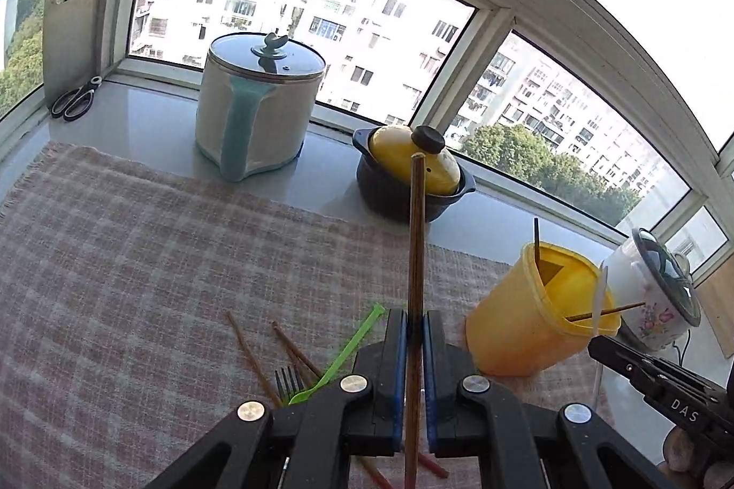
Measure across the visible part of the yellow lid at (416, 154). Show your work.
Physical size ≈ 13.9 cm
Opposite edges: (372, 134), (459, 174)
Apparent size = √((459 − 372)² + (174 − 134)²) = 96 px
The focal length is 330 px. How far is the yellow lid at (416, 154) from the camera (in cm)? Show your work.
Depth = focal length × physical size / apparent size = 330 × 13.9 / 96 = 47.8 cm
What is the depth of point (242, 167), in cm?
34.5
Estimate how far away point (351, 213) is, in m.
0.451
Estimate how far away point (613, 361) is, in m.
0.189
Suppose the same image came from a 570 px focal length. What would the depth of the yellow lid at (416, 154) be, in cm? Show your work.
Depth = focal length × physical size / apparent size = 570 × 13.9 / 96 = 82.5 cm
